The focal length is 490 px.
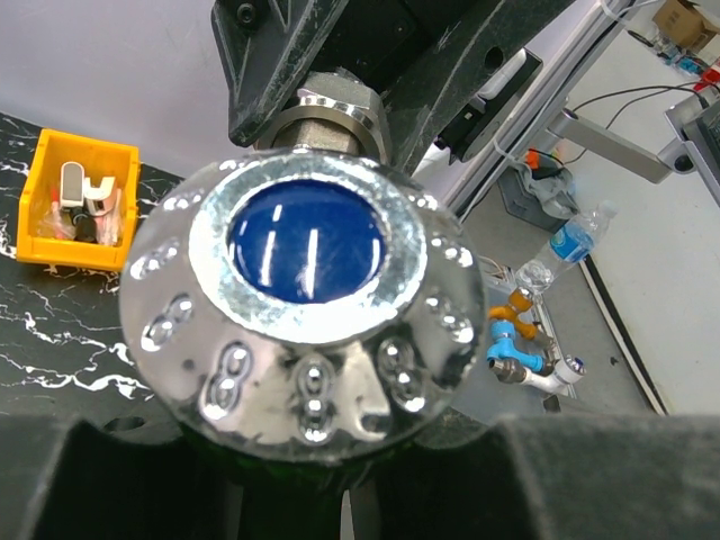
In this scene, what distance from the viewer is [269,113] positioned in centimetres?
12.7

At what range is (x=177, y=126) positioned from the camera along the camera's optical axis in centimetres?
72.5

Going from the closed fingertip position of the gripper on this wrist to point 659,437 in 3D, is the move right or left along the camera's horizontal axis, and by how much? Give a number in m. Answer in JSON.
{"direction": "right", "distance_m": 0.040}

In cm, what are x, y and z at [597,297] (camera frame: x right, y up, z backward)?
(128.1, -15.1, -277.4)

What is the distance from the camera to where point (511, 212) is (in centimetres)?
297.3

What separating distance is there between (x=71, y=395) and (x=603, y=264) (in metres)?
2.917

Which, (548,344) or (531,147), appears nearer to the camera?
(531,147)

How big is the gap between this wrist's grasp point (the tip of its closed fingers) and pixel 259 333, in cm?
9.3

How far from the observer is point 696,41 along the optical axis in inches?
117.80

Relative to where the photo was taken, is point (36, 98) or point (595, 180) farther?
point (595, 180)

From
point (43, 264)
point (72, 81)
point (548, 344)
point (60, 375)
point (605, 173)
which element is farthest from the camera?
point (605, 173)

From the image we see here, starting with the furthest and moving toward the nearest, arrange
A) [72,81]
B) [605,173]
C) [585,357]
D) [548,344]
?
[605,173]
[585,357]
[548,344]
[72,81]

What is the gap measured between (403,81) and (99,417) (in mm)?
445

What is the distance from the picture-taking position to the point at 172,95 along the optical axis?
2.269 feet

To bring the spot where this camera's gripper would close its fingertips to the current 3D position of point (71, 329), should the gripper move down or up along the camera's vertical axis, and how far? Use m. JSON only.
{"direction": "down", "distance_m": 0.046}

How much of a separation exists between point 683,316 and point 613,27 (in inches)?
82.59

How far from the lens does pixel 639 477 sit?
0.034m

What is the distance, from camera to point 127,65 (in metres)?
0.660

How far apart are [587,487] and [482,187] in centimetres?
77.9

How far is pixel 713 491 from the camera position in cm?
3.4

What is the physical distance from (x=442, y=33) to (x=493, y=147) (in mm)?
588

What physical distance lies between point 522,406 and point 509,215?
91.62 inches

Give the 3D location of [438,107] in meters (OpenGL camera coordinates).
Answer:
(0.025, 0.053, -0.162)

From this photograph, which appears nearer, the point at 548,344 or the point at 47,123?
the point at 47,123

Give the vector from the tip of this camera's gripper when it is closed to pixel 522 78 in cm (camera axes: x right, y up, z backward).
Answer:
(17.9, 21.0, -35.5)

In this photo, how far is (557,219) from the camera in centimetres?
299.0

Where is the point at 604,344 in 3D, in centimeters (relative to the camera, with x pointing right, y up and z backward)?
(118.5, -36.6, -249.3)
